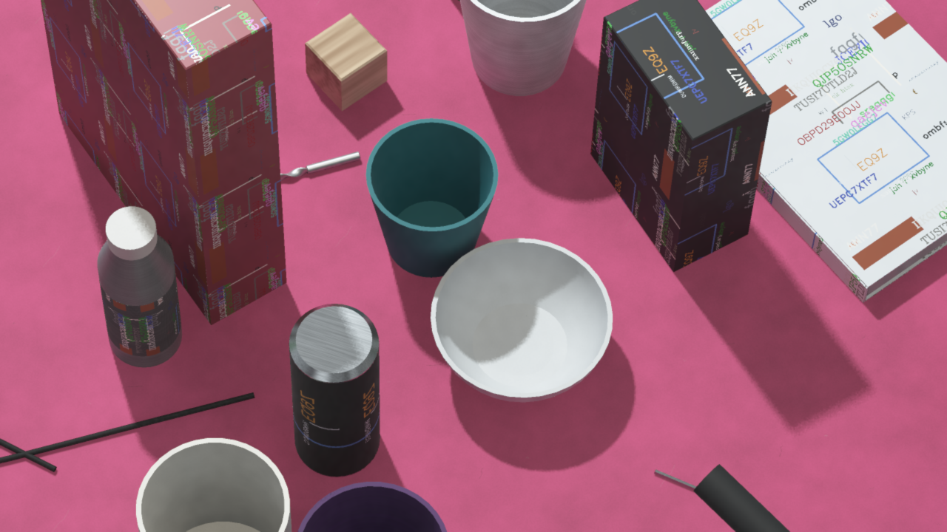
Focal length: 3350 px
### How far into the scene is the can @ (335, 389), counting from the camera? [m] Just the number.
1.97

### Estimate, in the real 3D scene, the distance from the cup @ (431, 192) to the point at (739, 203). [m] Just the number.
0.20

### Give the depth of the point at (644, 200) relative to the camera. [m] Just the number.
2.14

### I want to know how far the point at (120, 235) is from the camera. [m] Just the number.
2.01

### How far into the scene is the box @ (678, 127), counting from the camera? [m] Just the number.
2.03

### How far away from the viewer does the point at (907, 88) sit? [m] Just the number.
2.21

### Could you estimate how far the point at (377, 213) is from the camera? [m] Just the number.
2.10

